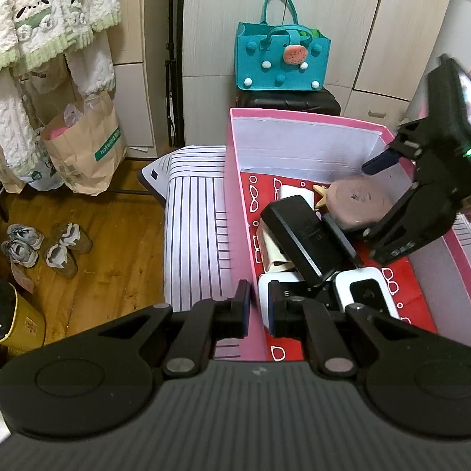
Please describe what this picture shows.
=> The picture shows black robotic grippers at an open pink-edged box holding assorted items on a red patterned lining, in a room with a wooden floor, shoes, bags and pale cabinets.
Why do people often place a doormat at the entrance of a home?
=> A doormat allows people to wipe dirt and moisture from their footwear before entering.
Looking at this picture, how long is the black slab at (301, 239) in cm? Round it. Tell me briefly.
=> Approximately 9 cm.
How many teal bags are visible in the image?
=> One teal bag
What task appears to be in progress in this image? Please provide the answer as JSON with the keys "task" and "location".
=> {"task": "handling items with a robotic gripper", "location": "inside an open box"}
